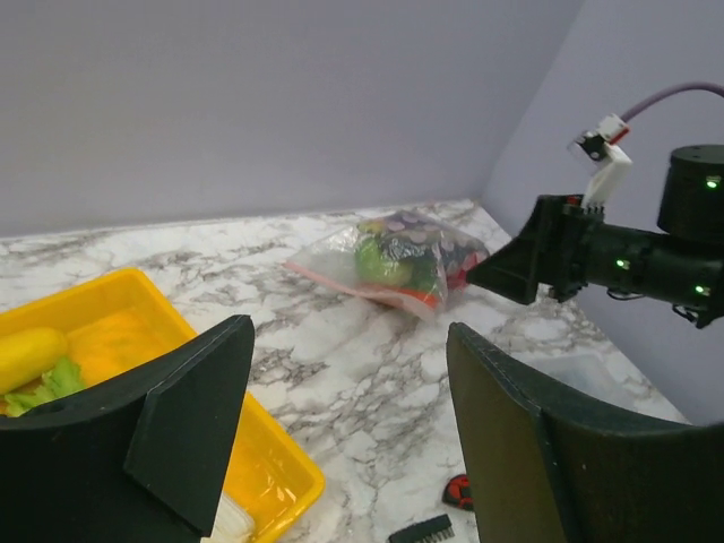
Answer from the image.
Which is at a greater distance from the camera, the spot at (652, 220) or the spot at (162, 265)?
spot at (652, 220)

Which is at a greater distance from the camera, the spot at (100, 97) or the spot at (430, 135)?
spot at (430, 135)

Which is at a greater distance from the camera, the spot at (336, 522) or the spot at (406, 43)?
spot at (406, 43)

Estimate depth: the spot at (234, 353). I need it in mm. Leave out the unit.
127

